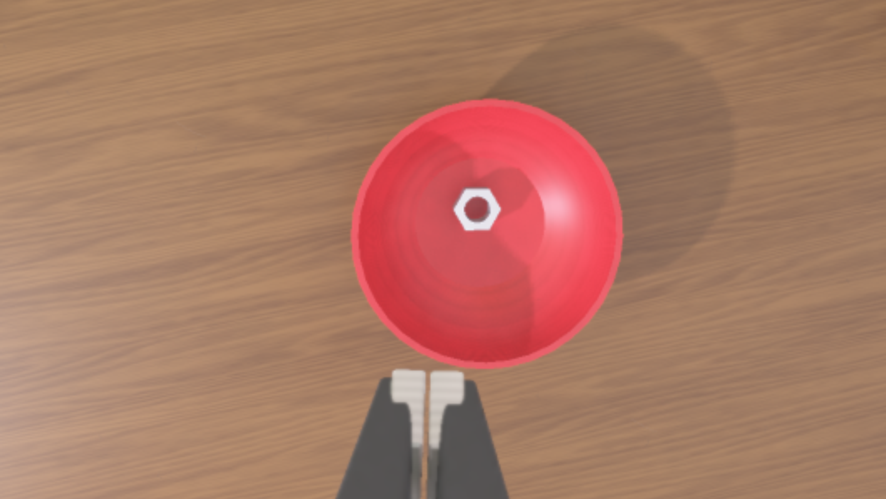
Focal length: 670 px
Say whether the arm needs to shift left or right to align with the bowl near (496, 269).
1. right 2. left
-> 1. right
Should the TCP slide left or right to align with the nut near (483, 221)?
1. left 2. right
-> 2. right
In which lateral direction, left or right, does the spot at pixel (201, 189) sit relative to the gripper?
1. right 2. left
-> 2. left
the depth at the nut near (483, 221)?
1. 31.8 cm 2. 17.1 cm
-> 1. 31.8 cm
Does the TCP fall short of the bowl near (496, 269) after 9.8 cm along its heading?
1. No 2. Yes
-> 2. Yes
